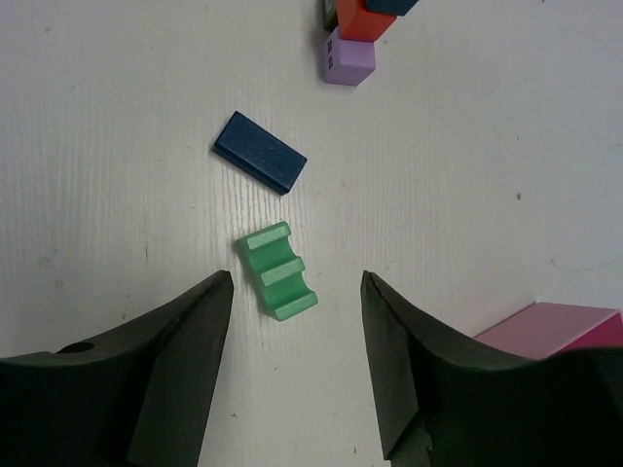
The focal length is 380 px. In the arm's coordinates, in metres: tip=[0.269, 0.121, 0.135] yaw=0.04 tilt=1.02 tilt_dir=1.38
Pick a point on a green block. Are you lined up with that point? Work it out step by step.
Green block: pixel (275, 268)
Going straight down, the gripper lands at: (238, 276)
Gap right in the image ≈ 0.018 m
Gap up in the image ≈ 0.006 m
Image right, in the arm's axes = (cos(yaw), sin(yaw)) = (cos(0.04), sin(0.04)) = (0.999, 0.040)
Image up, in the arm's axes = (-sin(yaw), cos(yaw)) = (-0.040, 0.999)
Move = gap right × image right + gap up × image up = 0.018 × (0.999, 0.040) + 0.006 × (-0.040, 0.999) = (0.018, 0.007) m
New position = tip + move = (0.269, 0.121) + (0.018, 0.007) = (0.287, 0.128) m
Length of the move = √(0.018² + 0.007²) = 0.019 m
Lined up (within 0.02 m)? 0.019 < 0.02, so yes
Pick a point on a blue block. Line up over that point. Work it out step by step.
Blue block: pixel (245, 145)
Going straight down, the gripper lands at: (238, 276)
Gap right in the image ≈ 0.000 m
Gap up in the image ≈ 0.089 m
Image right, in the arm's axes = (cos(yaw), sin(yaw)) = (cos(0.04), sin(0.04)) = (0.999, 0.040)
Image up, in the arm's axes = (-sin(yaw), cos(yaw)) = (-0.040, 0.999)
Move = gap right × image right + gap up × image up = 0.000 × (0.999, 0.040) + 0.089 × (-0.040, 0.999) = (-0.004, 0.089) m
New position = tip + move = (0.269, 0.121) + (-0.004, 0.089) = (0.265, 0.210) m
Length of the move = √((-0.004)² + 0.089²) = 0.089 m
Already lined up (within 0.02 m)? 0.089 ≥ 0.02, so no
